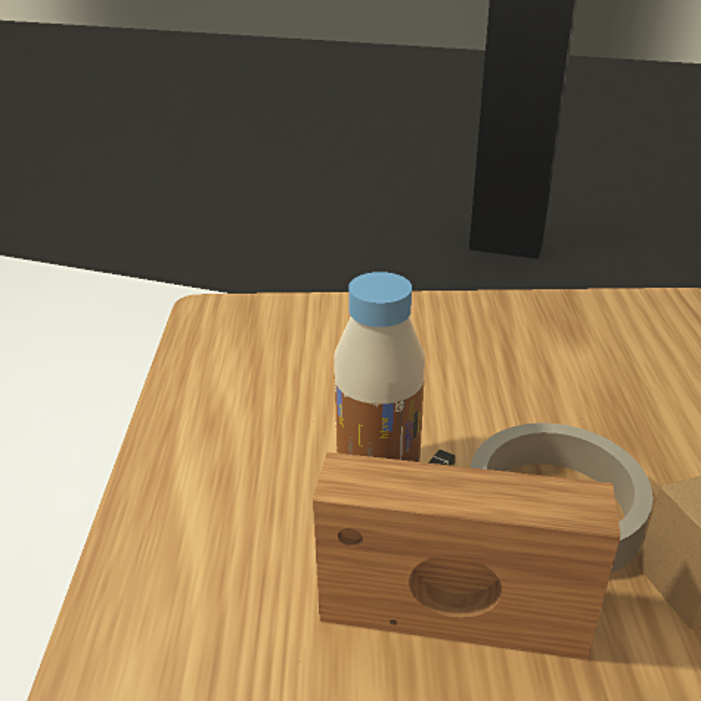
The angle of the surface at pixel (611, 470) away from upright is 0°.
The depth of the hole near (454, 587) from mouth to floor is 0.5 inches.
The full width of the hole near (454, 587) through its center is 1.6 inches.
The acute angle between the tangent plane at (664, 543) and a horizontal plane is 90°.
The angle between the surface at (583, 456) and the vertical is 0°.
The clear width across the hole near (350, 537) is 0.4 inches.
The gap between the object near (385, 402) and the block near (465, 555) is 1.6 inches.
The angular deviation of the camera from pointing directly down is 56°.
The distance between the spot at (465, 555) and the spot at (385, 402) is 3.4 inches.
